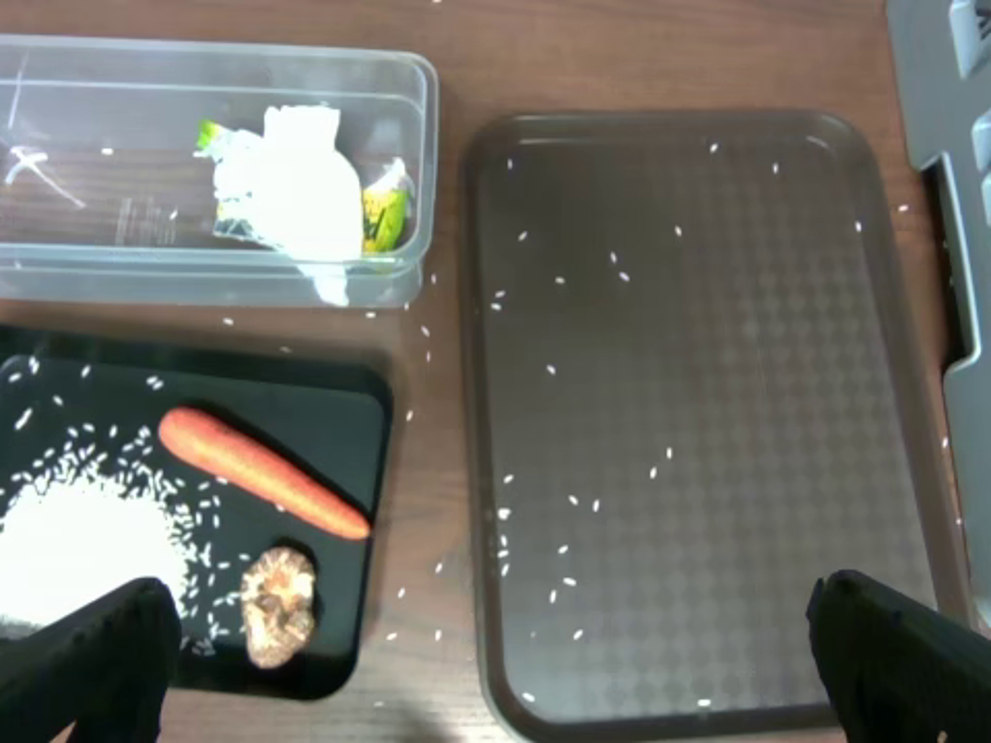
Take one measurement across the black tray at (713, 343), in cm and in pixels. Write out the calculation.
Actual size ≈ 30.2 cm
Opposite edges: (470, 434), (928, 411)
Size in the image = √((928 - 470)² + (434 - 411)²) = 459 px
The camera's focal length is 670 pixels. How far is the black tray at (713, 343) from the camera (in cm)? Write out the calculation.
Depth = focal length × actual size / size in the image = 670 × 30.2 / 459 = 44.1 cm
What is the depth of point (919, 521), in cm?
42.3
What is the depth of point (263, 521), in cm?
40.8
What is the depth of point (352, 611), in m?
0.398
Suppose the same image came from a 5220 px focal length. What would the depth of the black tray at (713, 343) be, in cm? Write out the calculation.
Depth = focal length × actual size / size in the image = 5220 × 30.2 / 459 = 343.5 cm
